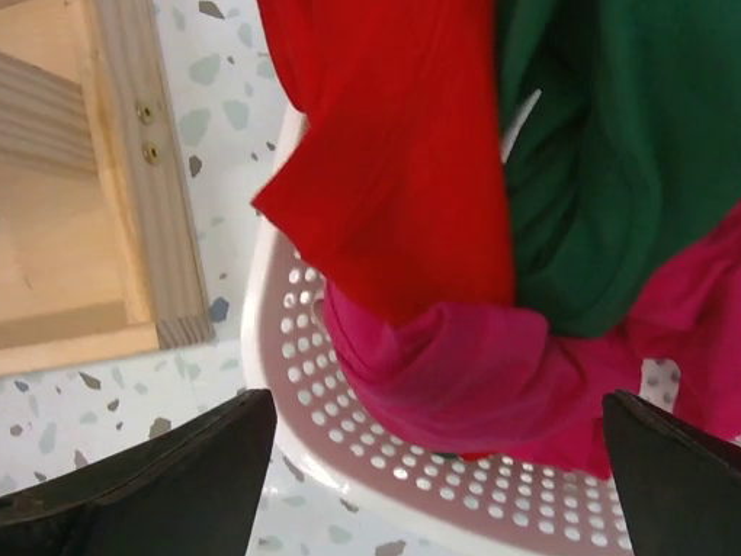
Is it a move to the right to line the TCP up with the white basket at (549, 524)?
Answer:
Yes.
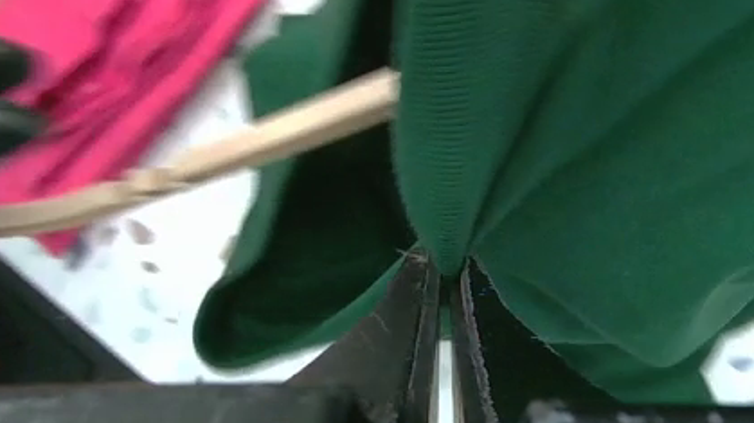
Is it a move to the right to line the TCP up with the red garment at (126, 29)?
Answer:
No.
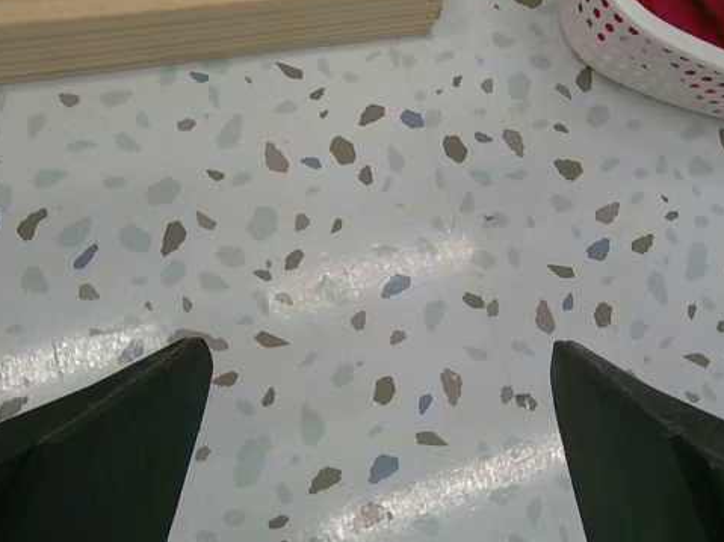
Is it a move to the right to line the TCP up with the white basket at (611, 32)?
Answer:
Yes.
